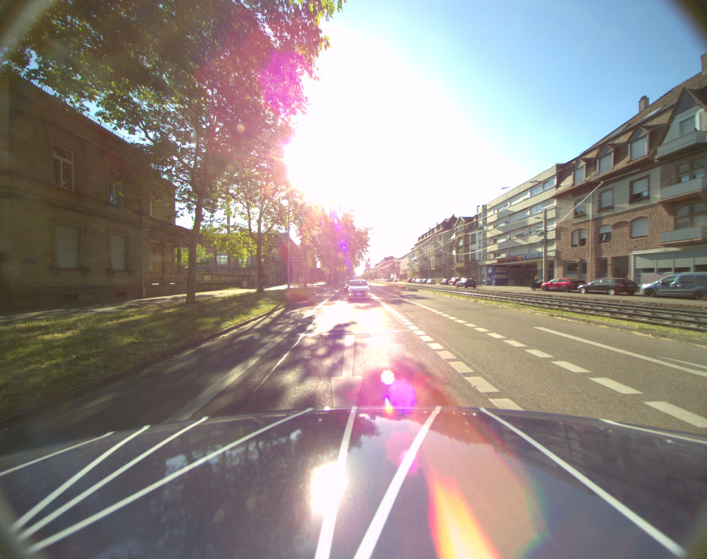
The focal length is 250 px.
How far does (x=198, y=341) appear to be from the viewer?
664 centimetres

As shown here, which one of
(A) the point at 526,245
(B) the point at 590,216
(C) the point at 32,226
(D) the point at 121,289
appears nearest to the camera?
(C) the point at 32,226

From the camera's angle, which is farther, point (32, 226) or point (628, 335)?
point (32, 226)

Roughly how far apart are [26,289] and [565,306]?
2473 centimetres

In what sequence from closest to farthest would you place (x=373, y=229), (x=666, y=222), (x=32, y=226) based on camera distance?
(x=32, y=226)
(x=666, y=222)
(x=373, y=229)

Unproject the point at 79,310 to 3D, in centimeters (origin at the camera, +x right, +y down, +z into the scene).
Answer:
(-1242, 128, 1119)

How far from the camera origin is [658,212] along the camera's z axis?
21.4 metres

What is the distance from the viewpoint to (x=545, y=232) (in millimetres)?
29641

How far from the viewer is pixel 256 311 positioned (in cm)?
1196

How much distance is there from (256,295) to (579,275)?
35.3 meters

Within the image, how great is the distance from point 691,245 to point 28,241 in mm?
41155

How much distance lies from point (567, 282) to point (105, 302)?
3742cm

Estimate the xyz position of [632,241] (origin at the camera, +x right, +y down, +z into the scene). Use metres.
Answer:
(26.17, -3.85, 23.37)

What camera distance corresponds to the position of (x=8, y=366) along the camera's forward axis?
14.5 ft

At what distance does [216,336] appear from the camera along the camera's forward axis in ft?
23.9

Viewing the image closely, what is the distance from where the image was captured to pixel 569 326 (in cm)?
747

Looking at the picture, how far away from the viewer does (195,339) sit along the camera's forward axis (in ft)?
22.7

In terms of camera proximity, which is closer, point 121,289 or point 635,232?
point 121,289

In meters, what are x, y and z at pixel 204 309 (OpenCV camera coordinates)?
(-7.26, 1.30, 11.98)

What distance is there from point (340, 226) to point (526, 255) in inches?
1399

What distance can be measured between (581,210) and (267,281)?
152 feet

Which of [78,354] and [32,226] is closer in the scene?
[78,354]

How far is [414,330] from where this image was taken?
774 cm
